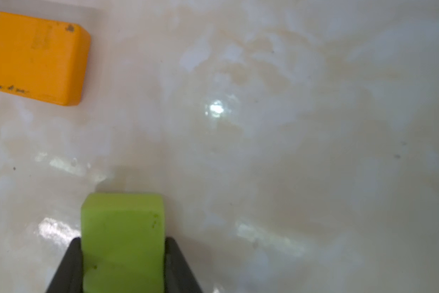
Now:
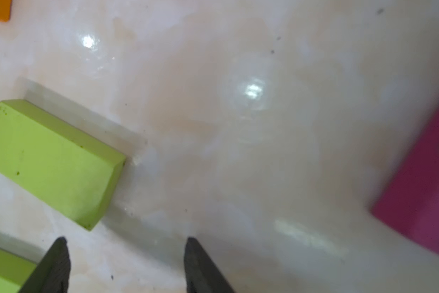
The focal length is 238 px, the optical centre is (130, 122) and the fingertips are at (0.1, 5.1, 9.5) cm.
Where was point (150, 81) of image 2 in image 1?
[260, 179]
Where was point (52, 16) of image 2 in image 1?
[136, 102]
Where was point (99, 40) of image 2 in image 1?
[197, 131]
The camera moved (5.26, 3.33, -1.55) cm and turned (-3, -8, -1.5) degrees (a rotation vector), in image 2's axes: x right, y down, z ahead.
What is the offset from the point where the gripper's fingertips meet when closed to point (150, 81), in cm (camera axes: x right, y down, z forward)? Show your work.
Same point in image 1: (260, 179)
Lens distortion: small
Corrected for the turn = (260, 179) rotated by (3, 8, 1.5) degrees = (303, 175)
Parallax in x = 303 - 150 = 153 px
Pixels from centre = 303 - 130 = 173 px
Depth = (focal length · move right - pixels from centre · move ahead) / parallax = (238 · 5.26 - 173 · (-1.55)) / 153 = (1251.88 - (-268.15)) / 153 = 1520.03 / 153 = 9.9 cm
Right of the camera = (x - centre x) · depth / focal length = (150 - 130) · 9.9 / 238 = 0.8 cm
Down from the camera = (y - centre y) · depth / focal length = (81 - 122) · 9.9 / 238 = -1.7 cm
Offset = (right, down, depth) - fingertips = (0.8, -1.7, 9.9) - (0.1, 5.1, 9.5) = (0.7, -6.8, 0.4) cm
Between the fingers? no
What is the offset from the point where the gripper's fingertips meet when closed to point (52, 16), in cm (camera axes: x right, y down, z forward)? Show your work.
Same point in image 1: (136, 102)
Lens distortion: small
Corrected for the turn = (136, 102) rotated by (3, 8, 1.5) degrees = (170, 90)
Parallax in x = 170 - 52 = 118 px
Pixels from centre = 170 - 130 = 40 px
Depth = (focal length · move right - pixels from centre · move ahead) / parallax = (238 · 5.26 - 40 · (-1.55)) / 118 = (1251.88 - (-62)) / 118 = 1313.88 / 118 = 11.1 cm
Right of the camera ≈ -3.7 cm
Down from the camera ≈ -4.6 cm
Offset = (right, down, depth) - fingertips = (-3.7, -4.6, 11.1) - (0.1, 5.1, 9.5) = (-3.8, -9.7, 1.6) cm
Between the fingers? no
